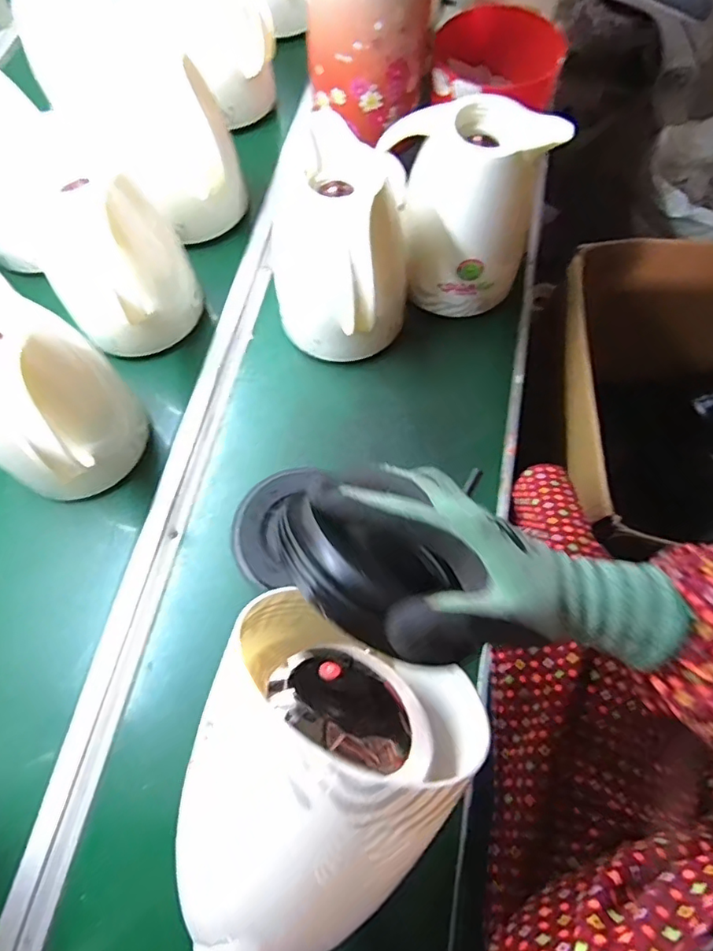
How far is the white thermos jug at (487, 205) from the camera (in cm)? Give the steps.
Edge pixels: (474, 93), (474, 316)
Physical size: about 25.6 cm
Size in pixels = 316 - 93 = 223 px
Focal length: about 540 px
Depth = focal length * physical size / size in pixels = 540 * 25.6 / 223 = 62.0 cm
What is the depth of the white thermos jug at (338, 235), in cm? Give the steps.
Edge pixels: (332, 110), (332, 363)
Physical size: about 27.8 cm
Size in pixels = 363 - 110 = 253 px
Depth = focal length * physical size / size in pixels = 540 * 27.8 / 253 = 59.3 cm
